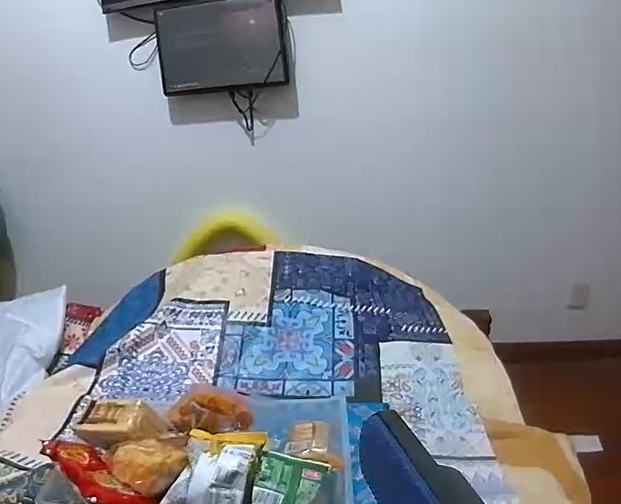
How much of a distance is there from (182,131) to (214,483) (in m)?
1.37

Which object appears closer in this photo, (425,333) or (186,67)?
(425,333)

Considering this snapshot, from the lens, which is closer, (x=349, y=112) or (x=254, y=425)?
(x=254, y=425)

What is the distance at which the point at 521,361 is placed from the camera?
1707mm

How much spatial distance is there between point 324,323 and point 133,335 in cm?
28.3

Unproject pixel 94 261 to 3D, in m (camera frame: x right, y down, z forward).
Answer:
(-0.792, 0.032, 1.690)

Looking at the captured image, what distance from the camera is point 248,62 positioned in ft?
4.50

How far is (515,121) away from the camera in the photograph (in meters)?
1.45

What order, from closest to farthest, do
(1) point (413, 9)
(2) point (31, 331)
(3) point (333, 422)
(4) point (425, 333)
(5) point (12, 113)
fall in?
(3) point (333, 422)
(4) point (425, 333)
(2) point (31, 331)
(1) point (413, 9)
(5) point (12, 113)

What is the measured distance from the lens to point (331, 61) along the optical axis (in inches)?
56.47

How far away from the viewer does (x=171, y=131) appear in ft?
5.02

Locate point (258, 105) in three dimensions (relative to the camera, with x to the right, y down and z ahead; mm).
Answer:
(-148, -457, 1489)

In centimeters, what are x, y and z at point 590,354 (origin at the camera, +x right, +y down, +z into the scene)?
(113.0, 36.0, 167.9)

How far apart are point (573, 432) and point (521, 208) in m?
0.73

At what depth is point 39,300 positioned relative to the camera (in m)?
1.04

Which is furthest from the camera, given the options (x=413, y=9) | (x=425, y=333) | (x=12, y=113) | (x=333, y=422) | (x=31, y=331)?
(x=12, y=113)

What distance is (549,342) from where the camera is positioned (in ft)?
5.51

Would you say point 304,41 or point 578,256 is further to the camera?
point 578,256

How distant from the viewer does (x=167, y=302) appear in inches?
30.78

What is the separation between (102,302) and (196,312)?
1.18 m

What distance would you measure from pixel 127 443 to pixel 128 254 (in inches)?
56.23

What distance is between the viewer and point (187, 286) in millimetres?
764

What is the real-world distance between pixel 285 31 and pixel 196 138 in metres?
0.46
